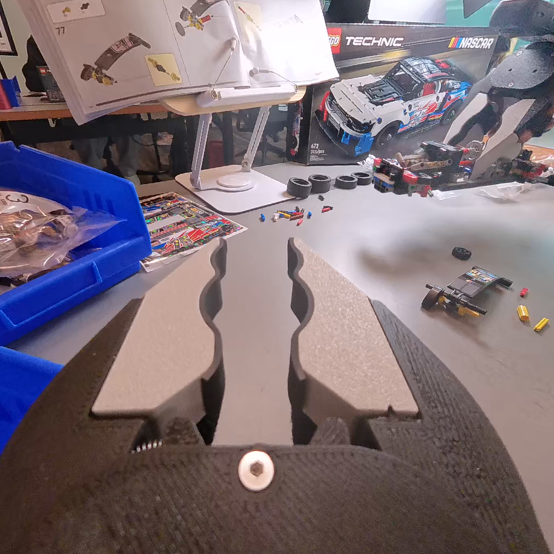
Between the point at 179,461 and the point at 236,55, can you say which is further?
the point at 236,55

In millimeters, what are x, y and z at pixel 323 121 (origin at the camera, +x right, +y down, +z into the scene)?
(100, -343, 644)

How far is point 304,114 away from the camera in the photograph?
25.31 inches

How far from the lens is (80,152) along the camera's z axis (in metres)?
1.763

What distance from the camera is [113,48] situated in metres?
0.313

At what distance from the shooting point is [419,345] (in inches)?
3.24

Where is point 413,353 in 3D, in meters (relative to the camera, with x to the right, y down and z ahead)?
(0.035, 0.020, 0.080)

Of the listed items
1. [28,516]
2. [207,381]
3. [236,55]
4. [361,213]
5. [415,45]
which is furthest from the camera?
[415,45]

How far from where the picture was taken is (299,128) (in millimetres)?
666

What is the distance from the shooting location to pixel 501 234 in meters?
0.454

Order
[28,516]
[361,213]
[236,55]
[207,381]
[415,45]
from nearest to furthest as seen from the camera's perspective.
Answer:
1. [28,516]
2. [207,381]
3. [236,55]
4. [361,213]
5. [415,45]

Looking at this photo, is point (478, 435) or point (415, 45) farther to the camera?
point (415, 45)

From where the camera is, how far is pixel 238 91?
1.347 feet

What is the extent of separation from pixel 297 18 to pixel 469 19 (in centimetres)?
83.7

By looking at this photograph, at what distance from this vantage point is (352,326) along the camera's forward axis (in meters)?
0.086

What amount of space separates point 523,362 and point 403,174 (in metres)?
0.231

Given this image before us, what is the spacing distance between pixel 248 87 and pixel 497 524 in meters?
0.499

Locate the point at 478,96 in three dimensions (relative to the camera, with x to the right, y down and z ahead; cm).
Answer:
(27.2, -24.7, 41.3)

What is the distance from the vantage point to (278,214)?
467 mm

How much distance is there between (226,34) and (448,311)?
0.449m

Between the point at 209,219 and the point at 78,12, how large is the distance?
27.0 cm

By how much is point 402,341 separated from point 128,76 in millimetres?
405

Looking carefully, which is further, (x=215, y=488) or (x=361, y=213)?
(x=361, y=213)
